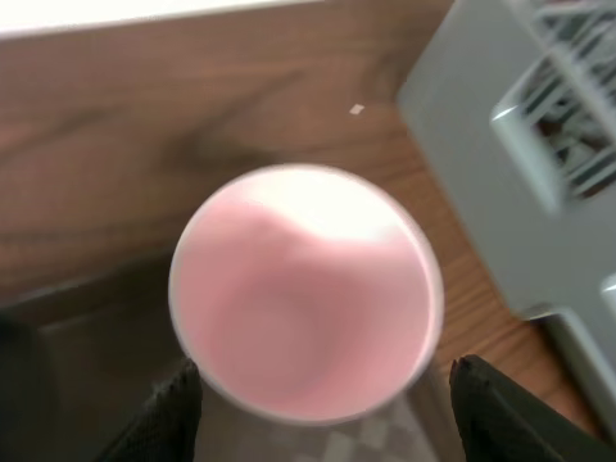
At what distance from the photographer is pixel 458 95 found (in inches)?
8.82

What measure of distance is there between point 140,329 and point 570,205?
19.8 cm

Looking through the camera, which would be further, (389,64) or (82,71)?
(389,64)

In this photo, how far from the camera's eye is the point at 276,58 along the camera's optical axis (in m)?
0.275

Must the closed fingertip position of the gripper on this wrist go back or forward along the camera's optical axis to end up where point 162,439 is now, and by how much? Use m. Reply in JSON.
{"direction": "back", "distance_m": 0.018}

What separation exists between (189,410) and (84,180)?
0.527 ft

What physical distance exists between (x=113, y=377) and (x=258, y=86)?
181mm

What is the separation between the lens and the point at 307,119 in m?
0.258

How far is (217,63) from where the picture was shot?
0.861 feet

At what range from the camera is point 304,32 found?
11.49 inches

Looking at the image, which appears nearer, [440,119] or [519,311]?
[519,311]

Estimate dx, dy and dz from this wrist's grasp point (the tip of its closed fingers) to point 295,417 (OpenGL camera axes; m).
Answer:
(-0.006, -0.011, -0.004)

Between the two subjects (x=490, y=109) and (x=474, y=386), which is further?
(x=490, y=109)

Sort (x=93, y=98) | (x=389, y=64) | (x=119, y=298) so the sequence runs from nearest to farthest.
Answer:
(x=119, y=298) < (x=93, y=98) < (x=389, y=64)

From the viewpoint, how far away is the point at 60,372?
6.76 inches

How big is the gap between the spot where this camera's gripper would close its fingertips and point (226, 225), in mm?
55

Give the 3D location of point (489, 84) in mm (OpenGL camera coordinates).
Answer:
(91, 74, -204)

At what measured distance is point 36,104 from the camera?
0.737 ft

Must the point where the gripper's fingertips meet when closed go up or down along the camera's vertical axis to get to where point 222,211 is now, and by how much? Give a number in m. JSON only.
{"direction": "up", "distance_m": 0.040}

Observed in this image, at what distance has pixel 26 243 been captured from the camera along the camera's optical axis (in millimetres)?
192

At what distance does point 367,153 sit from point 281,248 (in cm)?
13.4

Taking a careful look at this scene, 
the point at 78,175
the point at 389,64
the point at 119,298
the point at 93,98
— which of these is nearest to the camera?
the point at 119,298

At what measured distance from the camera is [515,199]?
0.207 metres

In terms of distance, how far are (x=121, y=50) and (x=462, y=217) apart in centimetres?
22.5

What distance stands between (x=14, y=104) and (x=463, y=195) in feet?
0.812

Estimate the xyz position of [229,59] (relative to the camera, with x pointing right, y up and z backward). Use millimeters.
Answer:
(-50, 109, -266)

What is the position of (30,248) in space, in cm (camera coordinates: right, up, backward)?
(-12.4, -0.8, -19.1)
